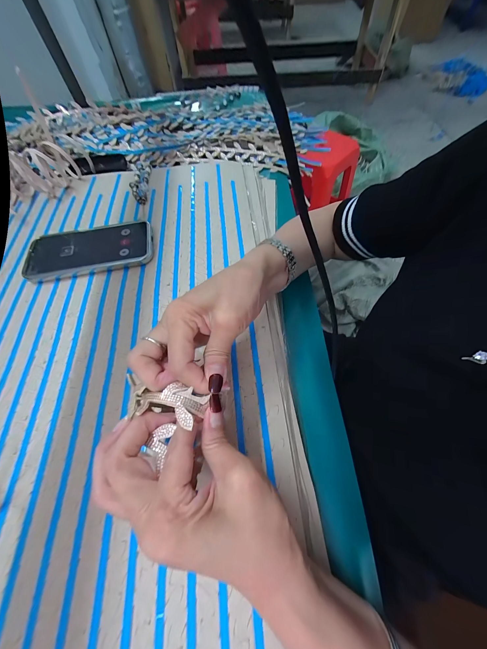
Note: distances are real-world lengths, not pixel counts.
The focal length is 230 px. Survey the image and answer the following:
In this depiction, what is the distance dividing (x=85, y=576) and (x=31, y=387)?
0.18 meters

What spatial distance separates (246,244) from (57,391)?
11.34 inches

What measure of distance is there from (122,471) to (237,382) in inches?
5.18

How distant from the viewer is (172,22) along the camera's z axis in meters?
1.62

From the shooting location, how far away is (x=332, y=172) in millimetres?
971

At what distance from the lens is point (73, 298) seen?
12.01 inches

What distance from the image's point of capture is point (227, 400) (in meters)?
0.24

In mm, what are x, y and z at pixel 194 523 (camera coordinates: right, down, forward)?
(-25, 103, 120)

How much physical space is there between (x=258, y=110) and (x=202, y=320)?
62.6 centimetres

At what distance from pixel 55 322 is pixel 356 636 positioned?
0.38m

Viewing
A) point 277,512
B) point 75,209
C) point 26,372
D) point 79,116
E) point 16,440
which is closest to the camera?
point 277,512

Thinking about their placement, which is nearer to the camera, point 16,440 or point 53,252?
point 16,440

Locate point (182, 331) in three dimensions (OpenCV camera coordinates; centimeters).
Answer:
(-4.4, 0.5, 16.9)

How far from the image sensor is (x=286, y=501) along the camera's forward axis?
0.651 ft

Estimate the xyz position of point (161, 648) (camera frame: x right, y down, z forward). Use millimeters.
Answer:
(-57, 223, 160)

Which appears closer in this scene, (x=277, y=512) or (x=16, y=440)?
(x=277, y=512)

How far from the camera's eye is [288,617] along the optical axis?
119 mm

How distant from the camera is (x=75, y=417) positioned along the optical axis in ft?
0.78

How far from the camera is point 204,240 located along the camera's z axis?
34.5 cm

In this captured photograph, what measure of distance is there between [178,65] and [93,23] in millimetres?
790

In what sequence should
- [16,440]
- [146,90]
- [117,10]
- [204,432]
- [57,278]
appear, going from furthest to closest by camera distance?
[146,90], [117,10], [57,278], [16,440], [204,432]

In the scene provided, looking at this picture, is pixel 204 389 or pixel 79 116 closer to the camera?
pixel 204 389

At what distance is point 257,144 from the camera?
47.4cm
